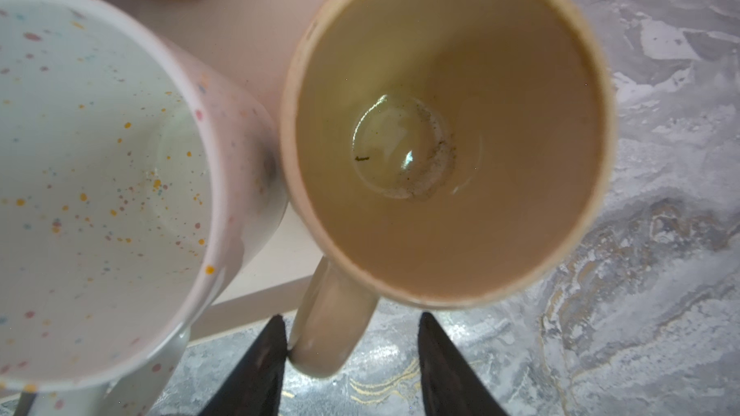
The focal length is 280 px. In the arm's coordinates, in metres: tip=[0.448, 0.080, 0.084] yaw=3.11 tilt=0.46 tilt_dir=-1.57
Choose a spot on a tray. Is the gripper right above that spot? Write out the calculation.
Tray: at (241, 25)
Going straight down, the gripper lands at: (347, 329)
Error right in the picture ≈ -0.059 m
Error up in the picture ≈ 0.127 m
Picture right, in the arm's axes = (cos(yaw), sin(yaw)) = (cos(3.11), sin(3.11)) = (-1.000, 0.032)
Picture up, in the arm's axes = (-sin(yaw), cos(yaw)) = (-0.032, -1.000)
Move = error right · picture right + error up · picture up = -0.059 · (-1.000, 0.032) + 0.127 · (-0.032, -1.000) = (0.055, -0.129) m
New position = tip + move = (0.448, 0.080) + (0.055, -0.129) = (0.503, -0.049) m
Length of the move = √(0.055² + (-0.129)²) = 0.140 m
Lined up (within 0.02 m)? 0.140 ≥ 0.02, so no
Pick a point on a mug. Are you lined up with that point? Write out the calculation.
Mug: at (121, 194)
Going straight down, the gripper lands at: (347, 329)
Error right in the picture ≈ -0.116 m
Error up in the picture ≈ 0.040 m
Picture right, in the arm's axes = (cos(yaw), sin(yaw)) = (cos(3.11), sin(3.11)) = (-1.000, 0.032)
Picture up, in the arm's axes = (-sin(yaw), cos(yaw)) = (-0.032, -1.000)
Move = error right · picture right + error up · picture up = -0.116 · (-1.000, 0.032) + 0.040 · (-0.032, -1.000) = (0.115, -0.044) m
New position = tip + move = (0.448, 0.080) + (0.115, -0.044) = (0.563, 0.036) m
Length of the move = √(0.115² + (-0.044)²) = 0.123 m
Lined up (within 0.02 m)? 0.123 ≥ 0.02, so no
